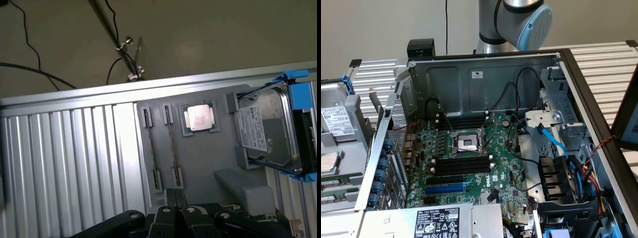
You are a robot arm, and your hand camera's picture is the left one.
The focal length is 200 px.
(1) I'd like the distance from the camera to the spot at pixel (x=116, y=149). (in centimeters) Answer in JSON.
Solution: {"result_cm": 36.1}
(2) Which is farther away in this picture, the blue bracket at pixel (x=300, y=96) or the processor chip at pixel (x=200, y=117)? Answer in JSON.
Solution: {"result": "processor chip"}
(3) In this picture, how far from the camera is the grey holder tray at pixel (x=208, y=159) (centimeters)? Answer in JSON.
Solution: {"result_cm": 34.3}
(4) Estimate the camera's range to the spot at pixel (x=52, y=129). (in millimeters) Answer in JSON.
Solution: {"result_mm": 367}
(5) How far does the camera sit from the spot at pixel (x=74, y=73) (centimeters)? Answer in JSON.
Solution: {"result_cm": 122.0}
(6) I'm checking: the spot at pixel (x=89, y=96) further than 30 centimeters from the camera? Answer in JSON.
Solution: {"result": true}
